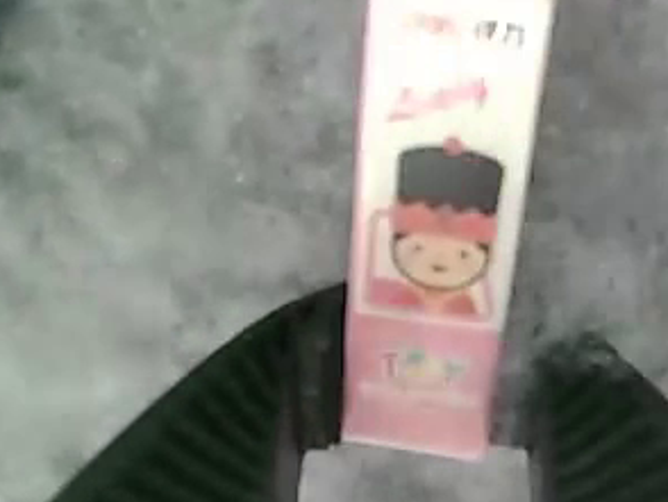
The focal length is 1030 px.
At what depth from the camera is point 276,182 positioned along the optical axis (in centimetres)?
12.9

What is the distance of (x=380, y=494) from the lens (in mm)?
151

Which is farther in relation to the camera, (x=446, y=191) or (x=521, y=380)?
(x=521, y=380)

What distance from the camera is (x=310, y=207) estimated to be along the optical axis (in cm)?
13.0

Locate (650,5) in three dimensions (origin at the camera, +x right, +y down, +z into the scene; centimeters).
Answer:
(3.6, -2.8, 11.2)

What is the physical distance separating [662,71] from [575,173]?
0.016 m

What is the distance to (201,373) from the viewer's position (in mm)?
116

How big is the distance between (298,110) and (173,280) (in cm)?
2.9

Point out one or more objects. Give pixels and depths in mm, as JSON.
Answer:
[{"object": "pink eraser box", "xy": [455, 162], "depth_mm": 106}]

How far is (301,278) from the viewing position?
0.443ft

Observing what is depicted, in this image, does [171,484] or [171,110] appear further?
[171,110]

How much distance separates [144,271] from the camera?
137 mm

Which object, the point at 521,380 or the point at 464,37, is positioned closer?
the point at 464,37

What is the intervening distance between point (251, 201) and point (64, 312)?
30 millimetres

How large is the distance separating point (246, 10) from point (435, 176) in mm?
31

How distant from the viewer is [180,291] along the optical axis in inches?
5.43

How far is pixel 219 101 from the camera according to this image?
124mm

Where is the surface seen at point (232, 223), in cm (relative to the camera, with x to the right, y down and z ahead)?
(-1.3, -0.4, 13.2)
